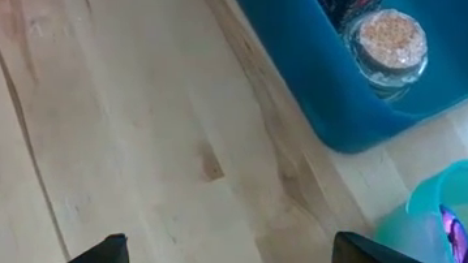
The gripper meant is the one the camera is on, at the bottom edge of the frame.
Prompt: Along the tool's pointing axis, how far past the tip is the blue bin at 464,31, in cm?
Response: 17.8

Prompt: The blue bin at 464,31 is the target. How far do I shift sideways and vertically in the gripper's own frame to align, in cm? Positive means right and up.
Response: (15.0, 5.4)

